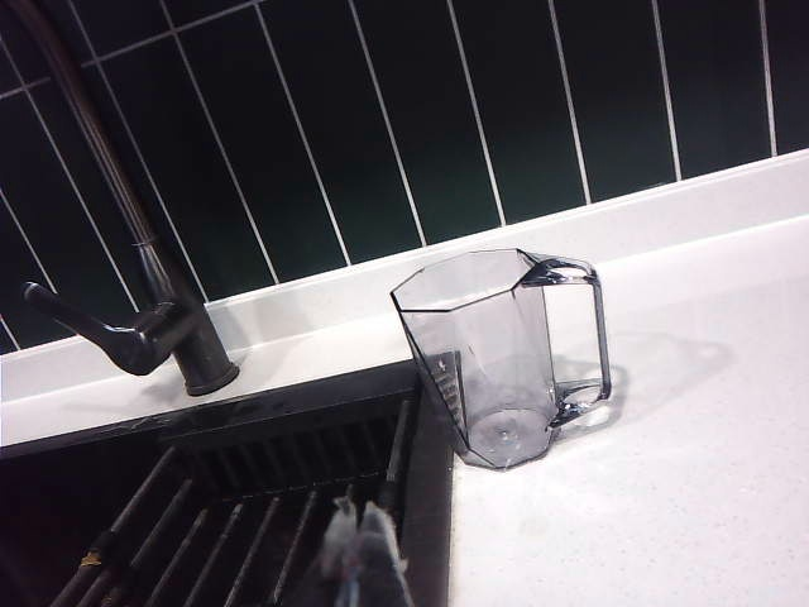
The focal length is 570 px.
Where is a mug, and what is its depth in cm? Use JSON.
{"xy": [492, 367], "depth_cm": 28.3}
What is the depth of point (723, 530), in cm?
23.9
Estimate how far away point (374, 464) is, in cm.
43.9
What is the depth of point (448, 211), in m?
0.532
